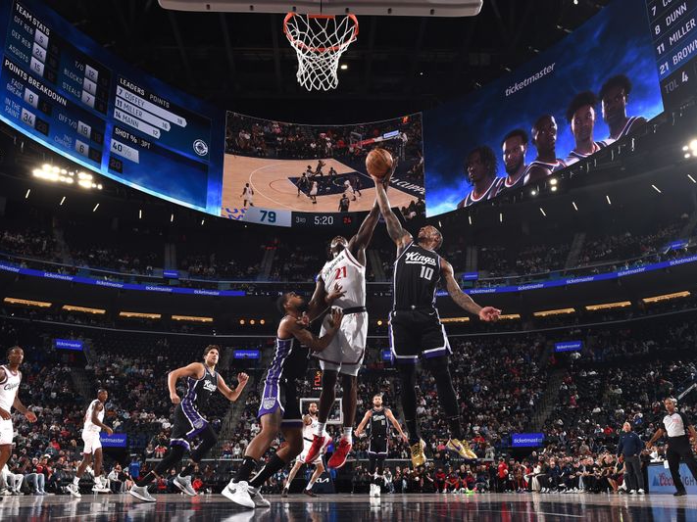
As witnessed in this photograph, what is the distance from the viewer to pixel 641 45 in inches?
909

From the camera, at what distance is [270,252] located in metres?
38.9

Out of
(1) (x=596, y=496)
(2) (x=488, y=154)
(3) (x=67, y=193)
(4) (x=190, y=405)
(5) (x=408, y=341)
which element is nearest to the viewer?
(5) (x=408, y=341)

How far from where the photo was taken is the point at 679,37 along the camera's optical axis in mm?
21802

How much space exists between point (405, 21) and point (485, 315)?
26.1 meters

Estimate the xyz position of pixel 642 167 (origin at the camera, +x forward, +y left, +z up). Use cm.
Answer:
(3164, -1471, 466)

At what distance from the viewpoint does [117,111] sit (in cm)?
2694

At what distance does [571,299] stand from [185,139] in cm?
2127

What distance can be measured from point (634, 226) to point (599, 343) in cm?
720

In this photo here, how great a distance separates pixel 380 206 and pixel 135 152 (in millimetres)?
22894

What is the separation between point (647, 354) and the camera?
29497 millimetres

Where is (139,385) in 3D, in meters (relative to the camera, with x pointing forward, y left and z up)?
(30.35, 9.89, -5.90)

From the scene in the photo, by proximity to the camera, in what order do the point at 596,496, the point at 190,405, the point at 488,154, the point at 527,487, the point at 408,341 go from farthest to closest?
1. the point at 488,154
2. the point at 527,487
3. the point at 596,496
4. the point at 190,405
5. the point at 408,341

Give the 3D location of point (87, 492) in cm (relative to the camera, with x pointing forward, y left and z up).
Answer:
(1952, 793, -704)

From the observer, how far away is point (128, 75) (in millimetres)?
27704

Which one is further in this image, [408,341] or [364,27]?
[364,27]

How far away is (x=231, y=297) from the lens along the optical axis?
3545 centimetres

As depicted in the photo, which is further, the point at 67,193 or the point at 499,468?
the point at 67,193

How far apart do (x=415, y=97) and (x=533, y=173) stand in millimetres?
10069

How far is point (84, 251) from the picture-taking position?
35397 millimetres

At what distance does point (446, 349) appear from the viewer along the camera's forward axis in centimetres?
658

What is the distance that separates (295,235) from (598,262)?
1740 cm

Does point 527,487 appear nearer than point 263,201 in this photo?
Yes
